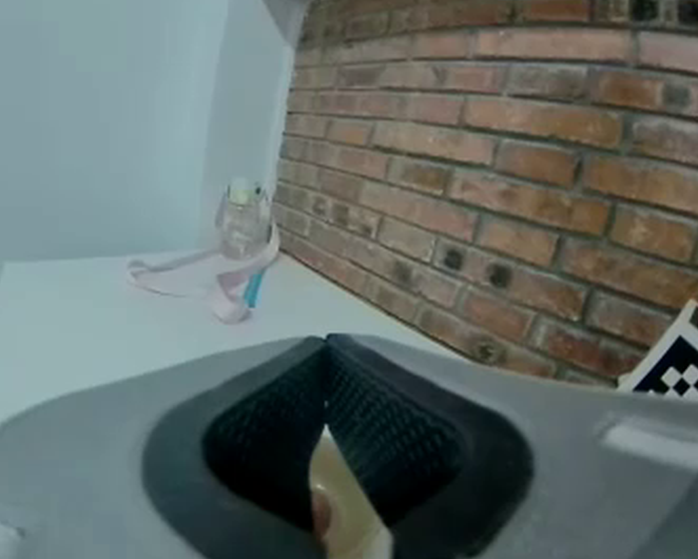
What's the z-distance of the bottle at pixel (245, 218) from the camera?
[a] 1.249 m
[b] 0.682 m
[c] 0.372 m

[b]

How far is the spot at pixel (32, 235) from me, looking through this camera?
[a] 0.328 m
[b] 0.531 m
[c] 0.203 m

[b]

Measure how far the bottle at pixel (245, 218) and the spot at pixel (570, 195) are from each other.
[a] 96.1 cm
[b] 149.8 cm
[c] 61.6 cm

[c]

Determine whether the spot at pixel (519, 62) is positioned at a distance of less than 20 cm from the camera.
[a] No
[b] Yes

[a]

